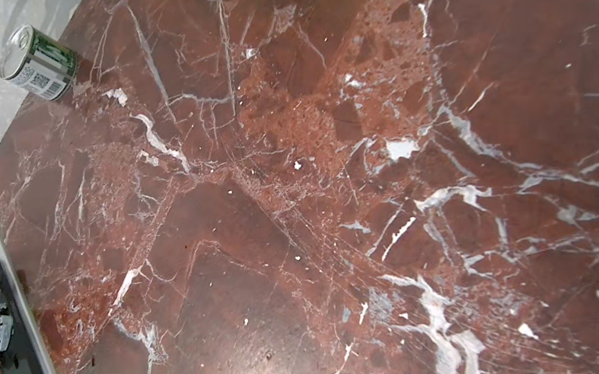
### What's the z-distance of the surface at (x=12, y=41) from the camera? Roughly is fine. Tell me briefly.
Estimated at 51 cm.

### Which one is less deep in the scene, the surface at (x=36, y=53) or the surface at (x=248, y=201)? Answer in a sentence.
Pretty sure it's the surface at (x=248, y=201).

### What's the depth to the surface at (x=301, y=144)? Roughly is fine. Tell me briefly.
Roughly 31 cm from the viewpoint.

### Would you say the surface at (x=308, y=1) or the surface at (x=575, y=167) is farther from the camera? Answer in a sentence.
It would be the surface at (x=308, y=1).

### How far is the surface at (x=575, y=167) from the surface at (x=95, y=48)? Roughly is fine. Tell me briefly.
Best guess: 53 cm.

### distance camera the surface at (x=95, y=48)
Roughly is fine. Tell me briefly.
About 52 cm.

